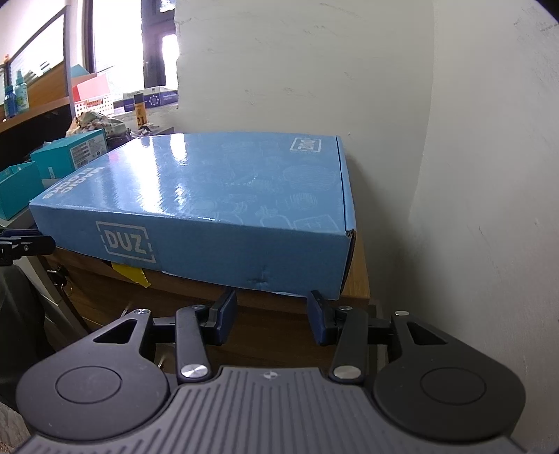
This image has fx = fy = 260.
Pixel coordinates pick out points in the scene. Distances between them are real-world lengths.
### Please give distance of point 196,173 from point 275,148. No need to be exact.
approx. 11 centimeters

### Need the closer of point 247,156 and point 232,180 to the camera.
point 232,180

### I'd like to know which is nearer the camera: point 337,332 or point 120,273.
point 337,332

